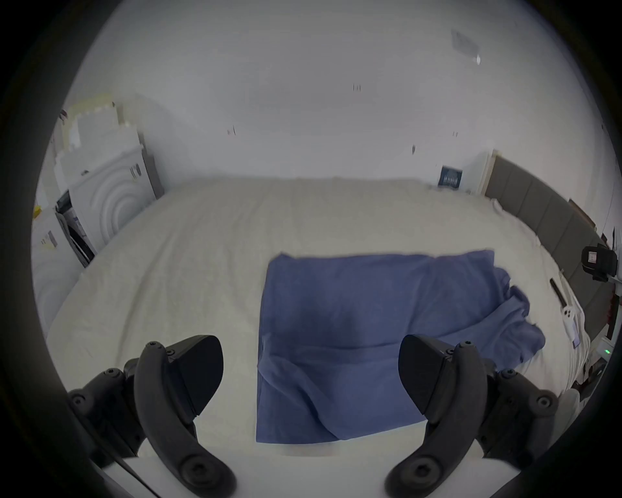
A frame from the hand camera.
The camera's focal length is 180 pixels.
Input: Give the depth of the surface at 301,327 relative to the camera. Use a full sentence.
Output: The surface at 301,327 has a depth from the camera of 288mm.
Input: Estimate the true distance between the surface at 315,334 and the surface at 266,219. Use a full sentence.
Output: The Euclidean distance from the surface at 315,334 to the surface at 266,219 measures 381mm.
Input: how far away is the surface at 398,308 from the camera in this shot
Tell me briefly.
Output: The camera is separated from the surface at 398,308 by 308mm.
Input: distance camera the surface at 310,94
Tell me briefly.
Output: The depth at the surface at 310,94 is 676mm.
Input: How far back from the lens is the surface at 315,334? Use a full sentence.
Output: The range from the camera to the surface at 315,334 is 279mm.
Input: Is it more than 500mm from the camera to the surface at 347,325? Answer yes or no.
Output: No
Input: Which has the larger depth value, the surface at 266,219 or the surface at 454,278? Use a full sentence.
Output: From the camera's viewpoint, the farther of the surface at 266,219 and the surface at 454,278 is the surface at 266,219.
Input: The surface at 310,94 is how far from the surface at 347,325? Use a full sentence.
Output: Measured point to point, the surface at 347,325 and the surface at 310,94 are 952mm apart.
